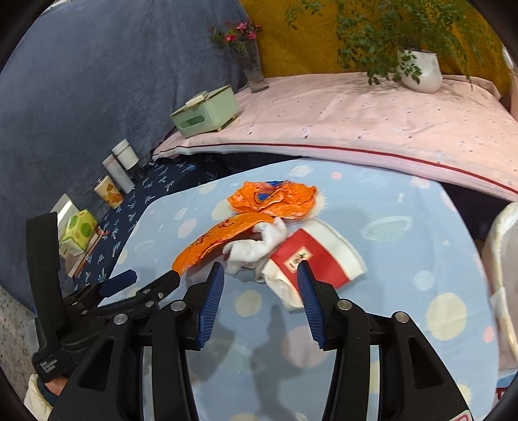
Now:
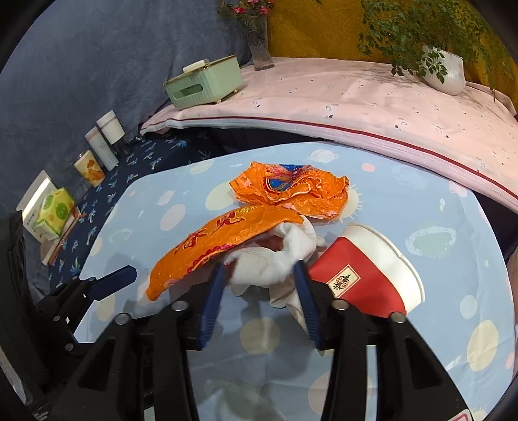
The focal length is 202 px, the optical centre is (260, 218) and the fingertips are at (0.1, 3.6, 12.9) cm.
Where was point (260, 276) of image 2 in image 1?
[247, 255]
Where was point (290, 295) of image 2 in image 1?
[263, 267]
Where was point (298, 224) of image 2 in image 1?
[271, 223]
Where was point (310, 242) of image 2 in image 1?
[280, 234]
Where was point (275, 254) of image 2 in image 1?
[256, 242]
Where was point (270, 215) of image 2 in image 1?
[250, 218]
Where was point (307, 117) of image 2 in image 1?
[287, 139]
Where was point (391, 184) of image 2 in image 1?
[354, 187]
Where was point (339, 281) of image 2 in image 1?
[297, 258]
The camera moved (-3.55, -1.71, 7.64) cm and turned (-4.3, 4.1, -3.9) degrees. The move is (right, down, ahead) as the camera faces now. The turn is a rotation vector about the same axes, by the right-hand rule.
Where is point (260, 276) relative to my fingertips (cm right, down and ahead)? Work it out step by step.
In image 1: (247, 255)
Lens distortion: small
With the camera's turn undone = (247, 255) rotated by (4.3, -4.1, 3.9) degrees = (231, 238)
Shift in y = 238 − 276 = -38 px
Pixels from centre = 238 − 218 = 20 px
Depth = (focal length × move down − pixels from centre × move ahead) / shift = (202 × (-1.71) − 20 × 7.64) / (-38) = (-345.42 − 152.8) / (-38) = -498.22 / (-38) = 13.1 cm
Right of the camera = (x − centre x) × depth / focal length = (260 − 260) × 13.1 / 202 = 0.0 cm
Down from the camera = (y − centre y) × depth / focal length = (276 − 218) × 13.1 / 202 = 3.8 cm
Offset = (right, down, depth) − fingertips = (0.0, 3.8, 13.1) − (0.1, 3.6, 12.9) = (-0.1, 0.2, 0.2) cm
Would closing now pinch that exact spot? yes
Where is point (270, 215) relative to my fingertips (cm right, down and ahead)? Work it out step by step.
In image 1: (250, 218)
Lens distortion: small
With the camera's turn undone = (250, 218) rotated by (4.3, -4.1, 3.9) degrees = (236, 202)
Shift in x = 236 − 270 = -34 px
Pixels from centre = 236 − 260 = -24 px
Depth = (focal length × move right − pixels from centre × move ahead) / shift = (202 × (-3.55) − (-24) × 7.64) / (-34) = (-717.1 − (-183.36)) / (-34) = -533.74 / (-34) = 15.7 cm
Right of the camera = (x − centre x) × depth / focal length = (270 − 260) × 15.7 / 202 = 0.8 cm
Down from the camera = (y − centre y) × depth / focal length = (215 − 218) × 15.7 / 202 = -0.2 cm
Offset = (right, down, depth) − fingertips = (0.8, -0.2, 15.7) − (0.1, 3.6, 12.9) = (0.7, -3.8, 2.8) cm
Would closing now pinch that exact spot? no
